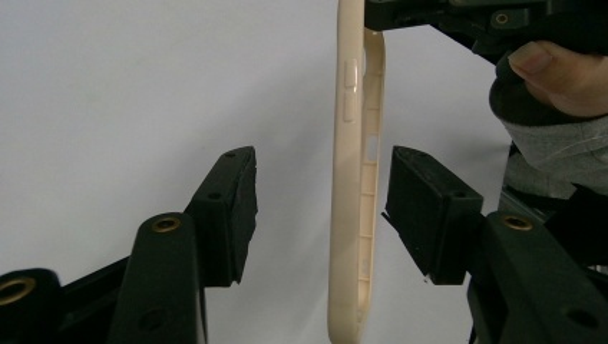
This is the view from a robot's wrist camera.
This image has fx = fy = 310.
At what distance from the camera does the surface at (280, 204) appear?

25.2 centimeters.

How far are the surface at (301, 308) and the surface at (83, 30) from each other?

30.4 centimeters.

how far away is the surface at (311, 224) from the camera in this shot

25.1 centimeters.

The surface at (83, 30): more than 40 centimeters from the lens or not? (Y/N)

N.

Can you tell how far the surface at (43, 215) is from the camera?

19.8 centimeters.

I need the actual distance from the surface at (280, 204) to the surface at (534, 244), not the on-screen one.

19.9 centimeters.

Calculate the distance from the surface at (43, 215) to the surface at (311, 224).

18.2 centimeters.

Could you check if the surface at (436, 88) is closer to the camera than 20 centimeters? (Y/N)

N.

